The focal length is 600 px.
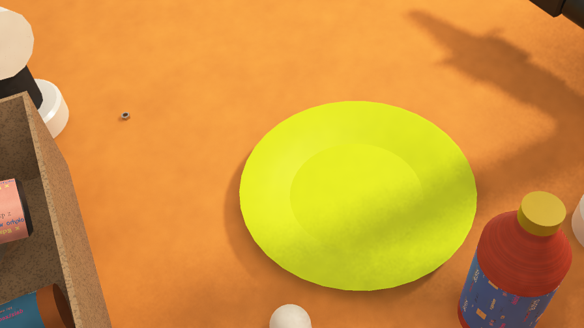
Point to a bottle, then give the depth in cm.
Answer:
(517, 265), 44.2 cm

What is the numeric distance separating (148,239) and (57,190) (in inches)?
4.43

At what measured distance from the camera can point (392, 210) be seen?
632 mm

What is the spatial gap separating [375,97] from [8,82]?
16.64 inches

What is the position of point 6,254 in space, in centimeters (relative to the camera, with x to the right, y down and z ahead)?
(-29.5, 9.4, 62.4)

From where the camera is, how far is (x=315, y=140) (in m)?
0.69

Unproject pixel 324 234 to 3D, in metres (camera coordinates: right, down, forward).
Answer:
(0.033, 0.072, 0.618)

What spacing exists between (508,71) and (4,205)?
0.59m

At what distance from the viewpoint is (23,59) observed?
2.148 ft

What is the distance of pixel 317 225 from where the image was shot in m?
0.63

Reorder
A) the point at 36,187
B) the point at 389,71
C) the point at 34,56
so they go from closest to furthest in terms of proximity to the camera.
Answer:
the point at 36,187
the point at 389,71
the point at 34,56

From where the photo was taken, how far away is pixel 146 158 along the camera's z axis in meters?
0.70

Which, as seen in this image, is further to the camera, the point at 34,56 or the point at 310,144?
the point at 34,56

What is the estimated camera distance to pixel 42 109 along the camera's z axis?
715mm

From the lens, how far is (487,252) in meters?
0.46

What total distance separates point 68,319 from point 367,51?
48.7cm

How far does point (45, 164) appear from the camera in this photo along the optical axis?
0.56 m

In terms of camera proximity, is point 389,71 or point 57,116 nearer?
point 57,116

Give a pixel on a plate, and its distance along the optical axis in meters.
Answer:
(358, 195), 0.646 meters
